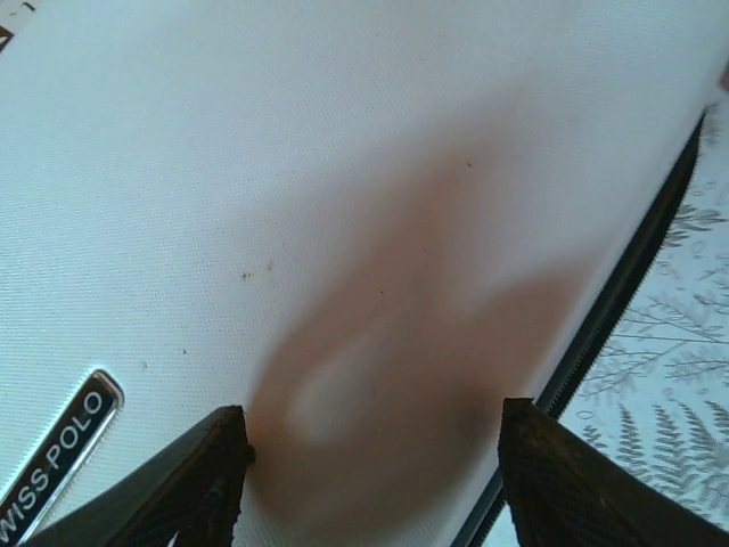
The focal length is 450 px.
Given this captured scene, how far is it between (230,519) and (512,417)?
2.30 inches

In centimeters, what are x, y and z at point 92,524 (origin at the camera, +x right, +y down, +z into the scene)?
(-3.3, 3.0, 5.3)

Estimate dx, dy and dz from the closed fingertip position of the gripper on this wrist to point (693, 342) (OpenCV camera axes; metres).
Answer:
(0.186, 0.005, 0.157)

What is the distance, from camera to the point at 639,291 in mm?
270

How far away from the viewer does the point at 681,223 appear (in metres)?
0.27

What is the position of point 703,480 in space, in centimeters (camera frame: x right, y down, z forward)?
(17.9, 10.7, 23.3)

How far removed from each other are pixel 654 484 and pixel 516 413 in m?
0.21

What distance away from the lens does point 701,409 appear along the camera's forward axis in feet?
0.79

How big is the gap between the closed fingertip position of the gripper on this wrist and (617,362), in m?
0.22

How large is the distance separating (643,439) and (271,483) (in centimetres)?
23.4

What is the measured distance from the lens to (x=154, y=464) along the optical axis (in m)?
0.07

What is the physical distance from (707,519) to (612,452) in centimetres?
5.0

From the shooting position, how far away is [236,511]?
0.09 m

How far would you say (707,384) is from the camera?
0.24m

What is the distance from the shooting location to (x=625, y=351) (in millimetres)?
262

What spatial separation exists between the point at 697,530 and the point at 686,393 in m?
0.25

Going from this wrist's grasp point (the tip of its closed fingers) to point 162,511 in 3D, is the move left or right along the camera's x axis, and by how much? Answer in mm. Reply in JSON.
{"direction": "left", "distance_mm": 29}

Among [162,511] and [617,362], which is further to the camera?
[617,362]

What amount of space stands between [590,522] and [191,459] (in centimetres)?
5.9

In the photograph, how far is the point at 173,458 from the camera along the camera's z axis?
6.8cm

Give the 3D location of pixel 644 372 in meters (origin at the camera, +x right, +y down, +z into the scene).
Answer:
(0.162, 0.055, 0.256)

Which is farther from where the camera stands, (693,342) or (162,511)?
(693,342)

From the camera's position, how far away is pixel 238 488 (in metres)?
0.09
